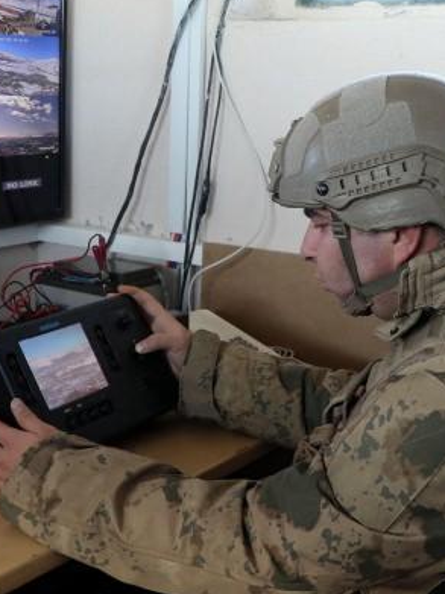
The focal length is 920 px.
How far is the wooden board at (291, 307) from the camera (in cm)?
184.3
